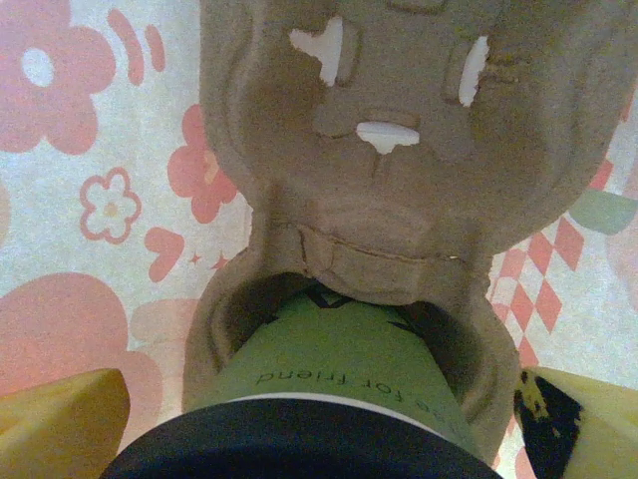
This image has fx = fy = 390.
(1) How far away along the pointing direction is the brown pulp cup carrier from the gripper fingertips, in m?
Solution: about 0.024 meters
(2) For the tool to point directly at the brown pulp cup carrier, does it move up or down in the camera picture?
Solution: up
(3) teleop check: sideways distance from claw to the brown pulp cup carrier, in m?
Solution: 0.021 meters to the right
